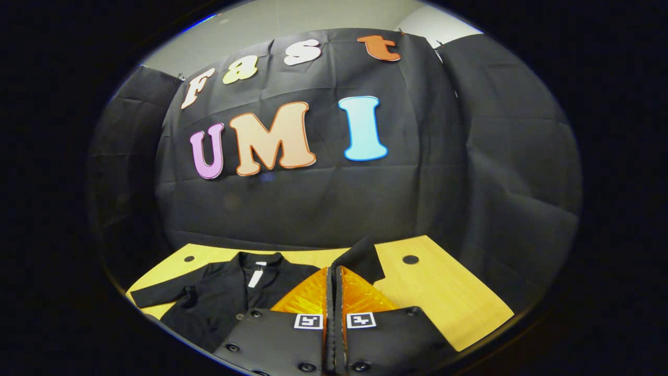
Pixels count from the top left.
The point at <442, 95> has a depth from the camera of 0.525 meters.
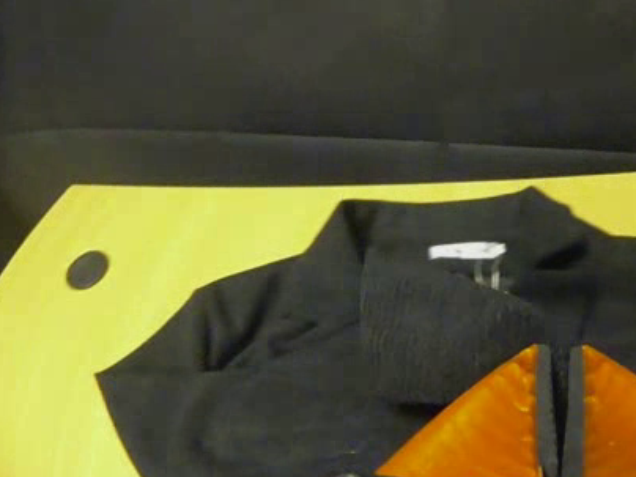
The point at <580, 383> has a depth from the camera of 0.110 meters.
